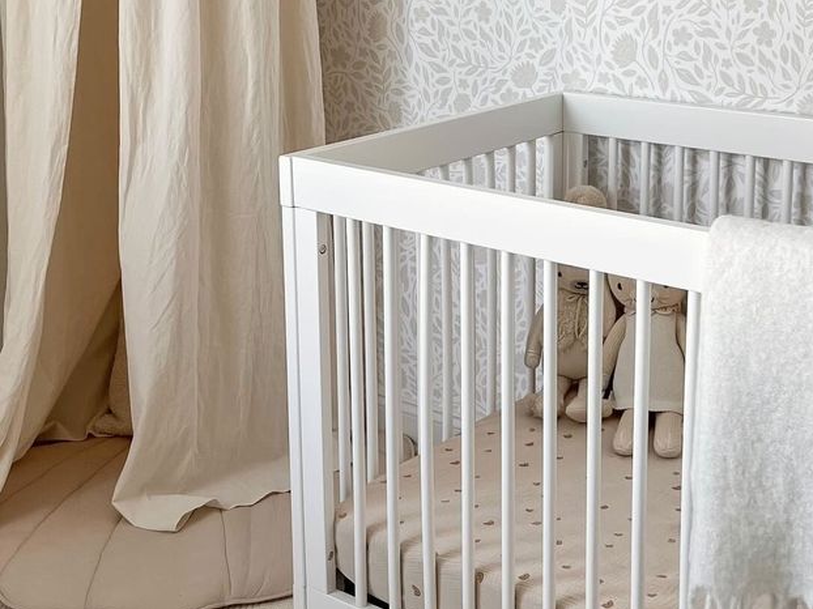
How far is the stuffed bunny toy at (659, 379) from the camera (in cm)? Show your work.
Opposite edges: (633, 281), (628, 457)
True size ≈ 27.5 cm
Size in the image = √((633 - 628)² + (457 - 281)²) = 176 px
Focal length ≈ 1340 px
Depth = focal length · true size / size in the image = 1340 · 27.5 / 176 = 209.4 cm
